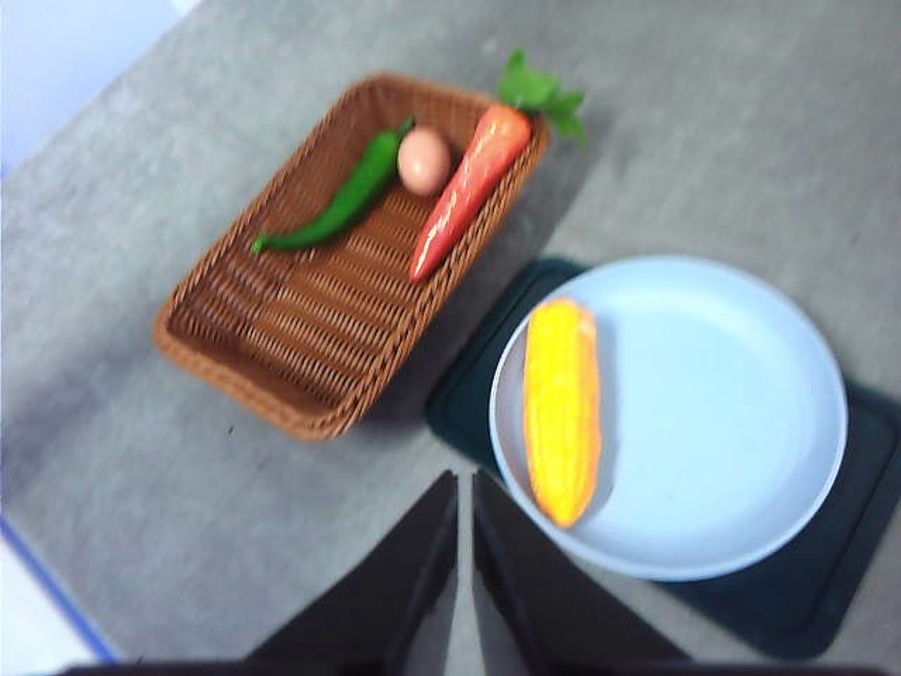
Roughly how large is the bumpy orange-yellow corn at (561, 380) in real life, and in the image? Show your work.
Physical size ≈ 13.6 cm
Endpoints: (559, 299), (565, 525)
Size in the image = √((565 - 559)² + (525 - 299)²) = 226 px
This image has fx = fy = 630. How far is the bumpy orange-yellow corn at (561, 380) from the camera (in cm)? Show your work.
Depth = focal length · physical size / size in the image = 630 · 13.6 / 226 = 37.9 cm
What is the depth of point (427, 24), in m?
0.660
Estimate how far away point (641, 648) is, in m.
0.067
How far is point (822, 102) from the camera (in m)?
0.487
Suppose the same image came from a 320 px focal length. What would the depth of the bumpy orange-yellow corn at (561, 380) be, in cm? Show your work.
Depth = focal length · physical size / size in the image = 320 · 13.6 / 226 = 19.3 cm
